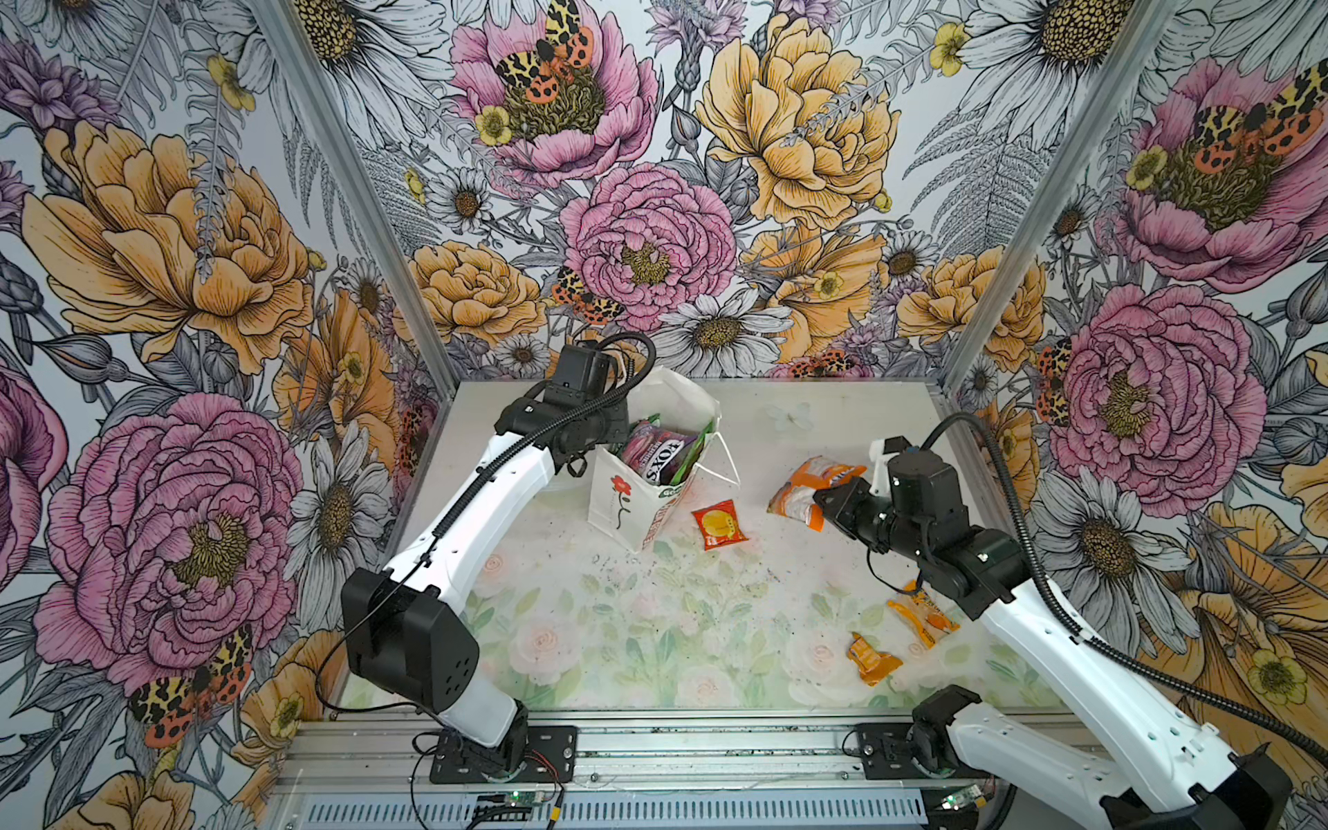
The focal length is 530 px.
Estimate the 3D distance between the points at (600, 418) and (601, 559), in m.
0.36
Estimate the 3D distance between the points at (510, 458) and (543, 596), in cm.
47.4
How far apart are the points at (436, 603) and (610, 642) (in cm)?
48.4
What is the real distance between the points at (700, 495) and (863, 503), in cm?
42.1
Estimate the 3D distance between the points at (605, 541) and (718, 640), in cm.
26.6
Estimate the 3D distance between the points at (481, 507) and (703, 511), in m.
0.57
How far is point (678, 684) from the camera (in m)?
0.82
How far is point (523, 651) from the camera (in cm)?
84.3
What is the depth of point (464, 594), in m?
0.46
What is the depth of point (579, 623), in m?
0.88
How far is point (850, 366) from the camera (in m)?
1.26
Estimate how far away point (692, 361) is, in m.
1.23
